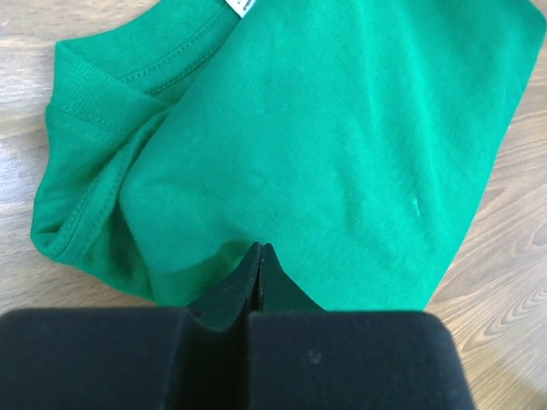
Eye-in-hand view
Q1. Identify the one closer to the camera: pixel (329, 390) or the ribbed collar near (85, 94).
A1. Pixel (329, 390) is nearer the lens.

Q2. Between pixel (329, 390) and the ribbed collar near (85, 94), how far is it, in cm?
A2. Roughly 12.7 centimeters.

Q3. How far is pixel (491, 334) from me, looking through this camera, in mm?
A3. Its depth is about 324 millimeters.

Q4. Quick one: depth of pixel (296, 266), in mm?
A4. 171 millimeters, roughly.

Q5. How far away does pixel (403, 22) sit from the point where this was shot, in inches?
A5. I'd estimate 7.4 inches.

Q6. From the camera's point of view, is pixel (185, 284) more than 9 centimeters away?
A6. Yes.

